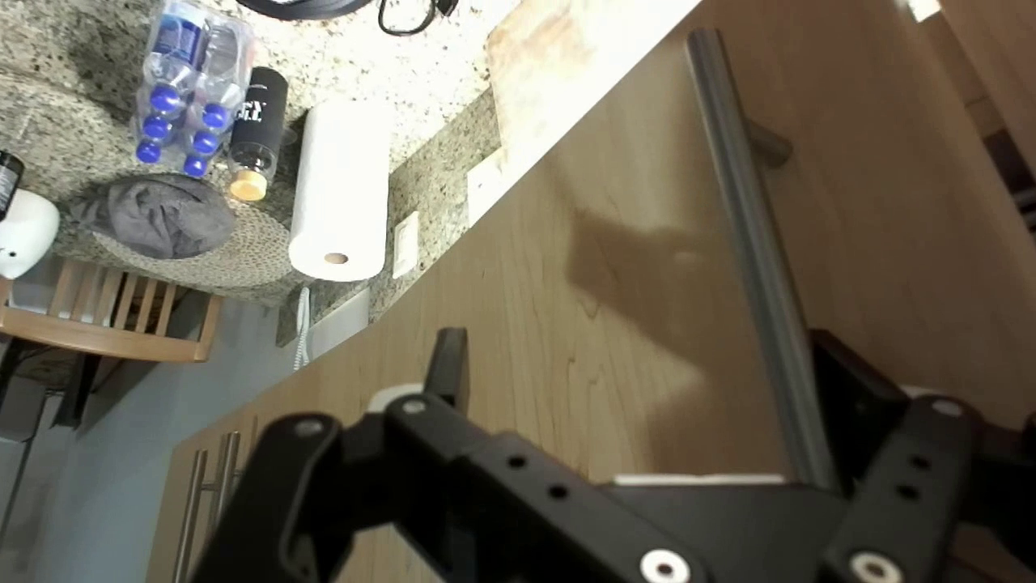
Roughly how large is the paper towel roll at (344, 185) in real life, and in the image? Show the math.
True span ≈ 32.7 cm
Endpoints: (333, 280), (355, 101)
Apparent span = √((355 − 333)² + (280 − 101)²) = 180 px
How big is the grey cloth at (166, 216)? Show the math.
True span ≈ 30.1 cm
Endpoints: (72, 216), (235, 216)
Apparent span = 235 − 72 = 163 px
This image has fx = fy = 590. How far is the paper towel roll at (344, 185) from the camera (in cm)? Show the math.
Depth = focal length × true span / apparent span = 590 × 32.7 / 180 = 107.2 cm
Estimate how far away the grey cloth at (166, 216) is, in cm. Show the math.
Depth = focal length × true span / apparent span = 590 × 30.1 / 163 = 109.0 cm
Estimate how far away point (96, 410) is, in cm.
306.2
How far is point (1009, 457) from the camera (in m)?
0.110
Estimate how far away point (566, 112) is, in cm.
80.6
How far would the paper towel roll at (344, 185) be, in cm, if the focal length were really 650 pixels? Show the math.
Depth = focal length × true span / apparent span = 650 × 32.7 / 180 = 118.1 cm
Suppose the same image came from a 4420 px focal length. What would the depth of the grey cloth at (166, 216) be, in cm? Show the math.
Depth = focal length × true span / apparent span = 4420 × 30.1 / 163 = 816.2 cm
